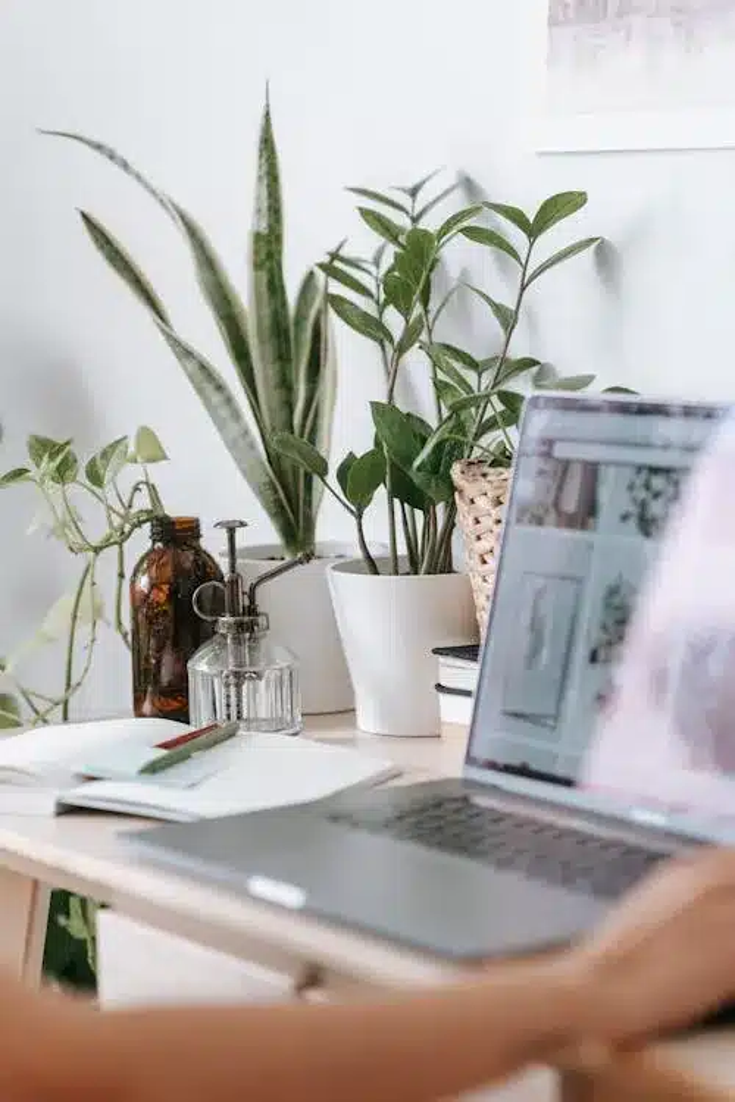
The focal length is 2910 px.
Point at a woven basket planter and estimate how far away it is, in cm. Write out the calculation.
Pixel: (481, 525)
Edge pixels: (479, 460), (482, 636)
Size in pixels = sqrt((482 - 479)**2 + (636 - 460)**2) = 176 px
Actual size ~ 13.5 cm
Distance from the camera = focal length * actual size / size in pixels = 2910 * 13.5 / 176 = 223.2 cm
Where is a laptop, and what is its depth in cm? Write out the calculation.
Pixel: (521, 725)
Edge pixels: (384, 936), (693, 403)
Size in pixels = sqrt((693 - 384)**2 + (936 - 403)**2) = 616 px
Actual size ~ 41.0 cm
Distance from the camera = focal length * actual size / size in pixels = 2910 * 41.0 / 616 = 193.7 cm
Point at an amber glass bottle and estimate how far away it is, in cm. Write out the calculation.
Pixel: (168, 616)
Edge pixels: (156, 714), (178, 517)
Size in pixels = sqrt((178 - 156)**2 + (714 - 517)**2) = 198 px
Actual size ~ 16.2 cm
Distance from the camera = focal length * actual size / size in pixels = 2910 * 16.2 / 198 = 238.1 cm
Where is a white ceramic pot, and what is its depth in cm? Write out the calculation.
Pixel: (399, 641)
Edge pixels: (399, 575), (399, 733)
Size in pixels = 733 - 575 = 158 px
Actual size ~ 12.6 cm
Distance from the camera = focal length * actual size / size in pixels = 2910 * 12.6 / 158 = 232.1 cm
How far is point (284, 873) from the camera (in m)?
1.770
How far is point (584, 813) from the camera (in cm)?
192.2
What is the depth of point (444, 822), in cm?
189.4
